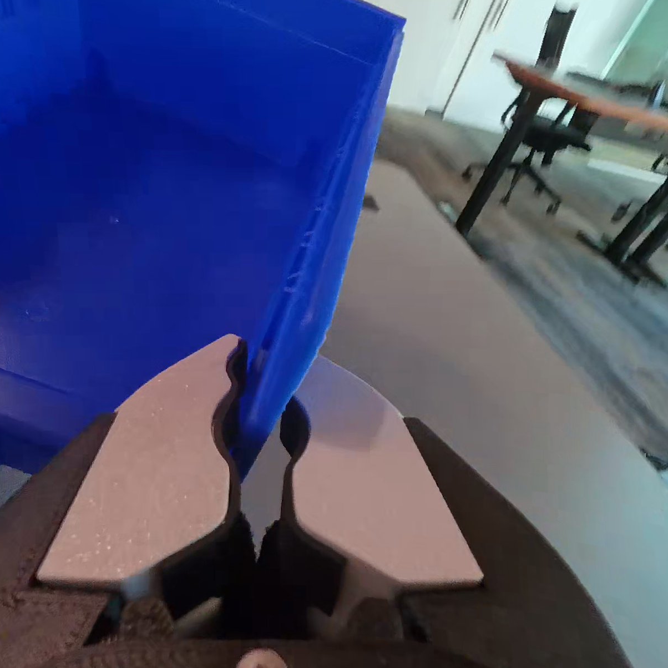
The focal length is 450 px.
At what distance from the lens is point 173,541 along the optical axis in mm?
63

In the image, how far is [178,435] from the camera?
0.084 m

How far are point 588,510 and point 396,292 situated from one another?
0.220 m

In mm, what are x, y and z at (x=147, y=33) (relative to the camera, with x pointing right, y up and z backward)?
(-122, 192, -287)

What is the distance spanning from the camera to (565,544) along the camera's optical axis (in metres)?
0.266

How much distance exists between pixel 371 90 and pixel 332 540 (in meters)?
0.213

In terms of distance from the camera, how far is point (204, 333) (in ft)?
0.680

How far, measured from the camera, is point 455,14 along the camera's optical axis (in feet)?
14.479

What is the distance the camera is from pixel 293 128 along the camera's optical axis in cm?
31.8

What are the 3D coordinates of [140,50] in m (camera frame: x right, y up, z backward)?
(-0.131, 0.186, -0.293)

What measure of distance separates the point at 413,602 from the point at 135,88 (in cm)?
35.5

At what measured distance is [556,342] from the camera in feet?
6.593

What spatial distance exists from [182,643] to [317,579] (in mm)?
25

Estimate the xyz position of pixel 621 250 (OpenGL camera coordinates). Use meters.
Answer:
(1.598, 0.457, -2.950)

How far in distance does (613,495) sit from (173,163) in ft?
1.156

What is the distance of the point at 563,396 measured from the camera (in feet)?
1.264

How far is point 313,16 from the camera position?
280 mm
